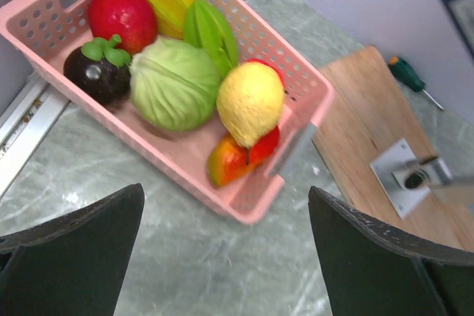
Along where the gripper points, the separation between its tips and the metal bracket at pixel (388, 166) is 20.0 cm.
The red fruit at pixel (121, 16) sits 24.4 cm from the gripper's fingertips.
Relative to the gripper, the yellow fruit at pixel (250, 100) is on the right.
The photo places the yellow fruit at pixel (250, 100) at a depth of 28.3 cm.
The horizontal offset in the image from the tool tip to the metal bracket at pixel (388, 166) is 24.8 cm to the right.
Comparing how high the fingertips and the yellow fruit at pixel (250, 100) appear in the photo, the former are lower.
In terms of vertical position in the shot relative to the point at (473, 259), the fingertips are further up.
